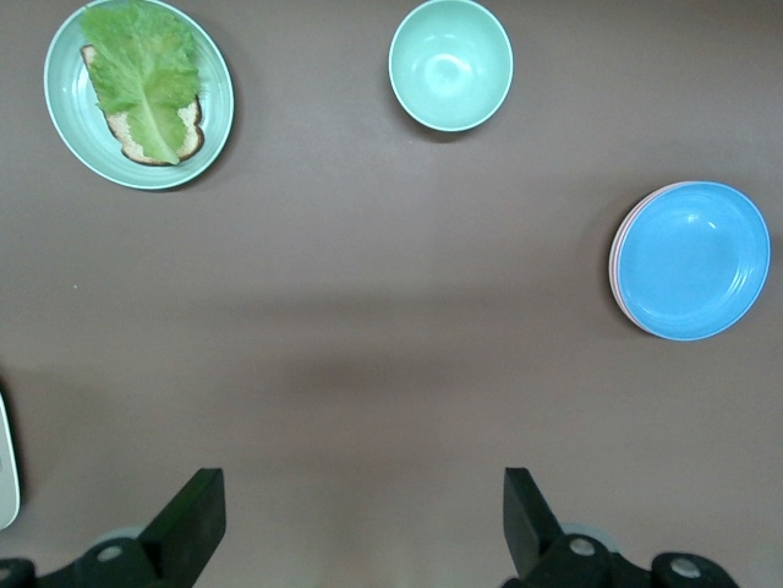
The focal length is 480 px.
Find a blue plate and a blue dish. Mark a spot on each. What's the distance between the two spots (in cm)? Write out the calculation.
Blue plate: at (694, 250), depth ≈ 60.4 cm
Blue dish: at (449, 54), depth ≈ 54.0 cm
Gap across the image ≈ 38.8 cm
Depth gap = 60.4 - 54.0 = 6.4 cm
Straight-line distance = sqrt(gap across the image^2 + depth gap^2) = sqrt(38.8^2 + 6.4^2) = 39.3 cm
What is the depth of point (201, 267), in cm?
57.9
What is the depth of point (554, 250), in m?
0.602
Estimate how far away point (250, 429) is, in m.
0.623
